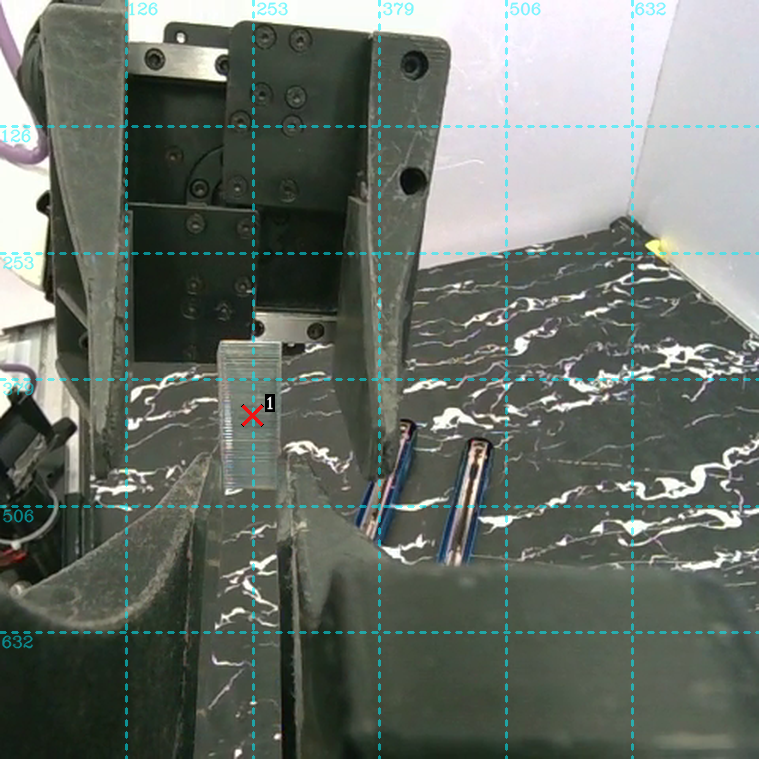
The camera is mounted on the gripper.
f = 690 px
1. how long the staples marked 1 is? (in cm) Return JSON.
{"answer_cm": 3.2}
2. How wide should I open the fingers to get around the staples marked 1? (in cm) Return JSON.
{"answer_cm": 1.3}
